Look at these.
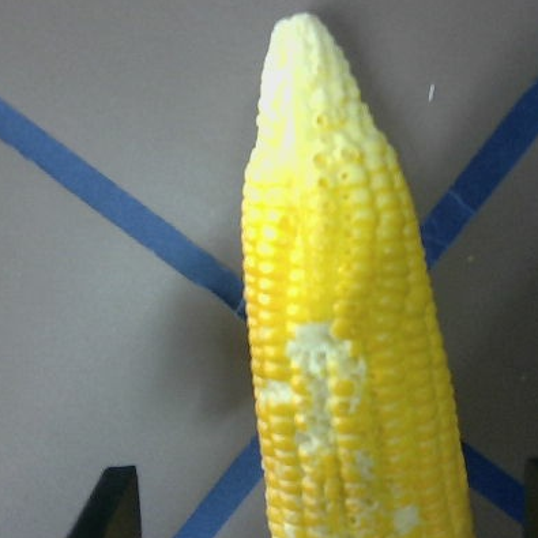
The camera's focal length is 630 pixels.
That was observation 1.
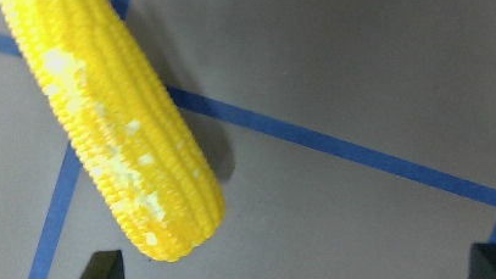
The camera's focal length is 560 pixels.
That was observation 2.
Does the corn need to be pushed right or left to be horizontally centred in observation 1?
left
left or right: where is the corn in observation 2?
left
